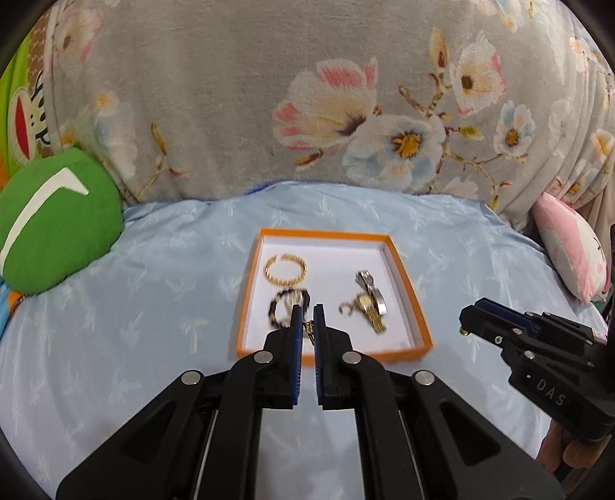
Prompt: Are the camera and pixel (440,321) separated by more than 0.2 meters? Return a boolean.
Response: True

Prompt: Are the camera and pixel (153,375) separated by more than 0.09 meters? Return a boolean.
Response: True

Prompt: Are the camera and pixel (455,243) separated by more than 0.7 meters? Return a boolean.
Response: False

